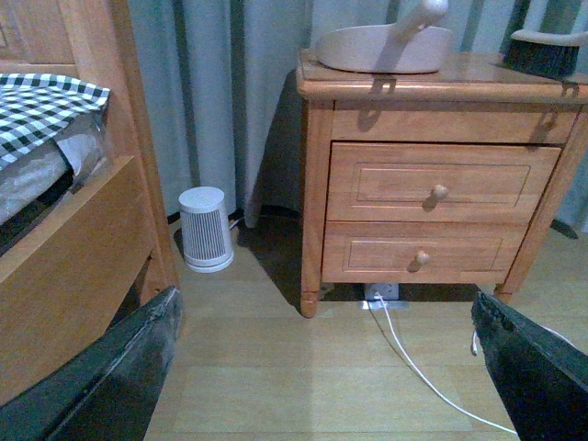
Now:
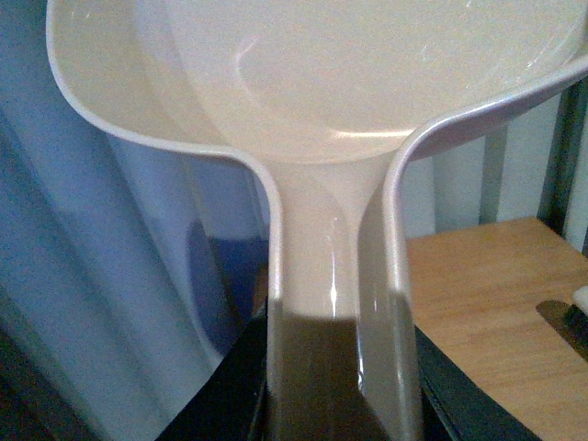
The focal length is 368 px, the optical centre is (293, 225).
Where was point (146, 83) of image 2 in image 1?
out of view
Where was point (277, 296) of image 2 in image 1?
moved
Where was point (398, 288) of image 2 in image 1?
moved
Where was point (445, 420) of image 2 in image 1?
on the gripper
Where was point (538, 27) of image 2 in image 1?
out of view
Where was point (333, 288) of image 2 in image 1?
out of view
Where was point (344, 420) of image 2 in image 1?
moved
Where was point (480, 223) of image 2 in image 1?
hidden
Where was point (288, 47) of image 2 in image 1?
out of view
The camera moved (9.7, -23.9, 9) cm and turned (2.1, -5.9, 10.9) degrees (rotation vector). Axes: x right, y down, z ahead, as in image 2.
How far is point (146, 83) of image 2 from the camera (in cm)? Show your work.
Match in image 1: out of view, so can't triangulate
Depth ≈ 17.4 cm
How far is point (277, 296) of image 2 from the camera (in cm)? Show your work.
Match in image 1: it moved, so can't triangulate
Depth ≈ 7.6 cm
